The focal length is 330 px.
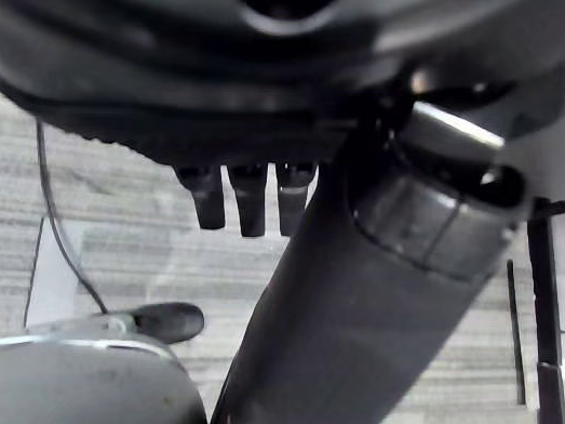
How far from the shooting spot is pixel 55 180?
0.586 metres

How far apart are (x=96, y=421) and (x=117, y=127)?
0.329ft

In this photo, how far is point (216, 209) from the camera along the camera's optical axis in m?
0.158

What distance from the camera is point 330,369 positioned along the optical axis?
0.197ft

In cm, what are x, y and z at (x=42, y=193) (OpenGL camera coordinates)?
(-40.8, 3.1, -58.1)

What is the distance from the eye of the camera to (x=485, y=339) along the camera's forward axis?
74.9 centimetres

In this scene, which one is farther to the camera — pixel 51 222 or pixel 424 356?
pixel 51 222

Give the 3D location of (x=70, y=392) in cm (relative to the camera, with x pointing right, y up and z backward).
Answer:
(-6.6, -5.6, -10.2)

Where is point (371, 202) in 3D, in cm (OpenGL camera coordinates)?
(1.3, 0.1, -4.7)

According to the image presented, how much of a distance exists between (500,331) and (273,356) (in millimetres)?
924

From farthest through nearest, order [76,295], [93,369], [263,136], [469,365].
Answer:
1. [469,365]
2. [76,295]
3. [93,369]
4. [263,136]

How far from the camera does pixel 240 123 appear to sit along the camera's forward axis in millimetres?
58

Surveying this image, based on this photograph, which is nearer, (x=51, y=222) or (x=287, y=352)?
(x=287, y=352)

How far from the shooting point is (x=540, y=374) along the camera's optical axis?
2.354ft

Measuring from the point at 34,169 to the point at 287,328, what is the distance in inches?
26.85

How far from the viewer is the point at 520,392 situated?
2.440ft

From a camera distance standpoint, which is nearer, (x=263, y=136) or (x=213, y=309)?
(x=263, y=136)

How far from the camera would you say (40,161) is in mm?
589

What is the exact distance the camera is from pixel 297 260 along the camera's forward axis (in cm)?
6.0

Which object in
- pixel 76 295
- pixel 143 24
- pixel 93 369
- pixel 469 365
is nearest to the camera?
pixel 143 24

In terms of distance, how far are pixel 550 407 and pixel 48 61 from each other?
1.006m

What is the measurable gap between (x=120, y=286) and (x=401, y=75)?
2.046 feet
